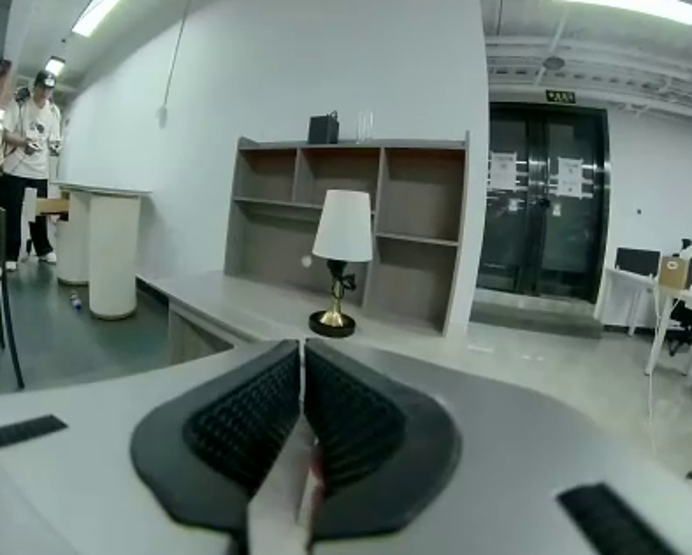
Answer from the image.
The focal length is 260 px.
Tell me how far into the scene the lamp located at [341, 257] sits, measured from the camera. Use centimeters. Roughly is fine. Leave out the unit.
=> 52
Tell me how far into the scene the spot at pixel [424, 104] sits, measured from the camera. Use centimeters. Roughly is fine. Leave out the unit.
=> 61
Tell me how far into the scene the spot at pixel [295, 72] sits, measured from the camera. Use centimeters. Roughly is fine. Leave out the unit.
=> 71
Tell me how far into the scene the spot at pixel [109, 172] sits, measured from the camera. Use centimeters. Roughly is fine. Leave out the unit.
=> 122
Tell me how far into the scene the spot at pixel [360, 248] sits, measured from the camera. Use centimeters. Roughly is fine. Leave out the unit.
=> 53
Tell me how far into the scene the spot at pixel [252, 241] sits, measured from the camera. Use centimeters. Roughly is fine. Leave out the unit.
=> 86
